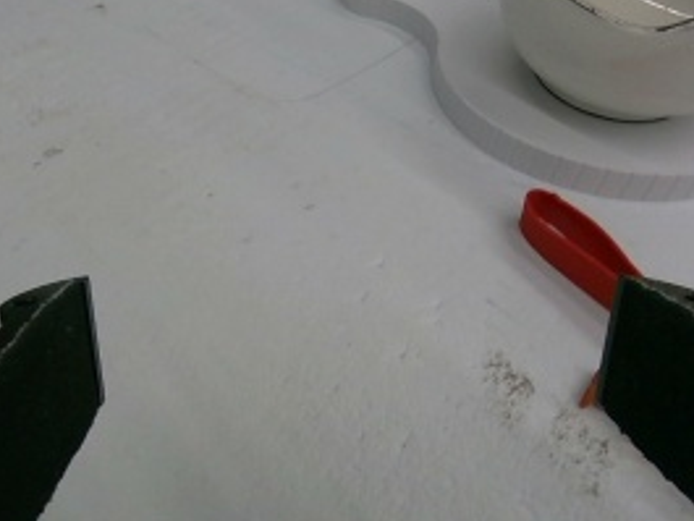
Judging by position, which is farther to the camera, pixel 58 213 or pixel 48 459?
pixel 58 213

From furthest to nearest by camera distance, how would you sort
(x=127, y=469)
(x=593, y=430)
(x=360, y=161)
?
(x=360, y=161)
(x=593, y=430)
(x=127, y=469)

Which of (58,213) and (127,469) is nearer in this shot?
(127,469)

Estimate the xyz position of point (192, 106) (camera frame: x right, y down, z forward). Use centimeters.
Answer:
(-8.0, -7.9, 28.9)

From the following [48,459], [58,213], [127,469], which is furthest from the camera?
[58,213]

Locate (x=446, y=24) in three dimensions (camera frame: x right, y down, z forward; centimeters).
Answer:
(5.5, -13.2, 33.0)

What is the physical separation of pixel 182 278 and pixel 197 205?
0.04m

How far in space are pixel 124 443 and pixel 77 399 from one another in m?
0.10

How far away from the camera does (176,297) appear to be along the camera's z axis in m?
0.21

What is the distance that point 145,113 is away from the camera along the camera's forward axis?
28.2 centimetres

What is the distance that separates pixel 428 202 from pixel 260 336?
0.324 feet

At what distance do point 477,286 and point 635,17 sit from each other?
0.19 m

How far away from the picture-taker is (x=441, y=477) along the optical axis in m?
0.17

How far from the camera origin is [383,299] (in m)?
0.22

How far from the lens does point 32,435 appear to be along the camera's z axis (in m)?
0.07

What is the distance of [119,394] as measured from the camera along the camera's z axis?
7.16 inches

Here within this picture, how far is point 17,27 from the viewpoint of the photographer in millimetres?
330

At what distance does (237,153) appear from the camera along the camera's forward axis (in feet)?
0.88

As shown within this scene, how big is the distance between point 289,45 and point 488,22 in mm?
113

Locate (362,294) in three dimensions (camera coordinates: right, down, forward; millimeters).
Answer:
(5, 13, 218)

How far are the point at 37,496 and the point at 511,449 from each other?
5.79 inches

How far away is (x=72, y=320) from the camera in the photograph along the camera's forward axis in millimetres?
85

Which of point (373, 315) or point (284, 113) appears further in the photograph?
point (284, 113)
